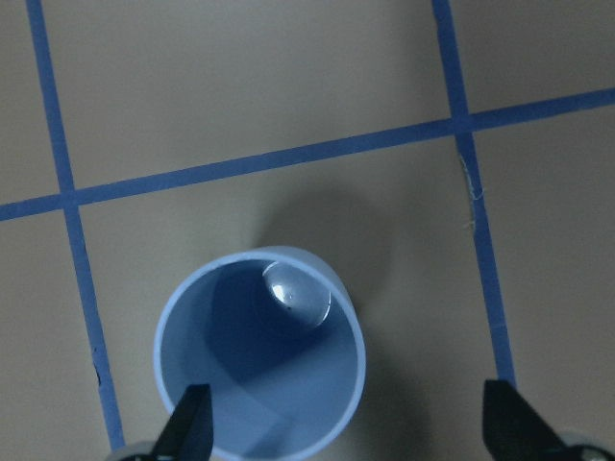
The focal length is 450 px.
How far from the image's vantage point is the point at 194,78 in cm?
25.9

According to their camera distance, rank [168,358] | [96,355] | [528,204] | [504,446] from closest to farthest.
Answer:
[504,446] < [168,358] < [528,204] < [96,355]

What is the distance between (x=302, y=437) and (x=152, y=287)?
0.474ft

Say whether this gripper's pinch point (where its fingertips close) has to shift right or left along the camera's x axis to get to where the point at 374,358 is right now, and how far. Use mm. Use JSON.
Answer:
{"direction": "right", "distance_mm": 25}

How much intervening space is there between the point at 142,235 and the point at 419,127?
6.88 inches

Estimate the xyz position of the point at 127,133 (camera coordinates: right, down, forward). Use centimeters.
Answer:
(-10.8, -5.9, 26.5)

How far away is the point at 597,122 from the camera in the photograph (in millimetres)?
245

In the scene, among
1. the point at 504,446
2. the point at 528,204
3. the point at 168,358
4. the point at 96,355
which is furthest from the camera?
the point at 96,355

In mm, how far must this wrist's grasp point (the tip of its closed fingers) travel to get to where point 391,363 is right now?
109

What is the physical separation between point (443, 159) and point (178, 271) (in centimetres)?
16.9

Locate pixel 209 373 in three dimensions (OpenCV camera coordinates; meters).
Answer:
(-0.044, 0.063, 0.198)

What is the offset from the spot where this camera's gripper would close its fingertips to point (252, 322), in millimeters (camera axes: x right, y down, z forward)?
(-46, -6, 95)

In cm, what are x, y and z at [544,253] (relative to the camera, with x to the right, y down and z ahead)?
(13.3, 1.2, 25.2)

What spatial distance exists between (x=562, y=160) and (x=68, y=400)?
32.7cm

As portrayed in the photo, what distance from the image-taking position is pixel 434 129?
0.251m

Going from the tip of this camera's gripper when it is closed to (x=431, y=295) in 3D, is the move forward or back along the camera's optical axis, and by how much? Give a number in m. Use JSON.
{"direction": "forward", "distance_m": 0.098}

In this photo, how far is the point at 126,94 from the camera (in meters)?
0.263

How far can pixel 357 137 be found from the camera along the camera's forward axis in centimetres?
25.5

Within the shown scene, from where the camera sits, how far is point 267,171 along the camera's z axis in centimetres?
26.0

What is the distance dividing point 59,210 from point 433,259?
8.92 inches

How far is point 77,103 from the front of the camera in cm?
26.6

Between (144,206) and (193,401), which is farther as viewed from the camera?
(144,206)

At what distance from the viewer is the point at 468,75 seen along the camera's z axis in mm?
248

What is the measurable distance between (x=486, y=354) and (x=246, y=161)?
17.9cm

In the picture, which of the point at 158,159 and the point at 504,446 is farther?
the point at 158,159

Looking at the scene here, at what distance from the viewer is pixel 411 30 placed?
249mm

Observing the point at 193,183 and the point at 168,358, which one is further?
the point at 193,183
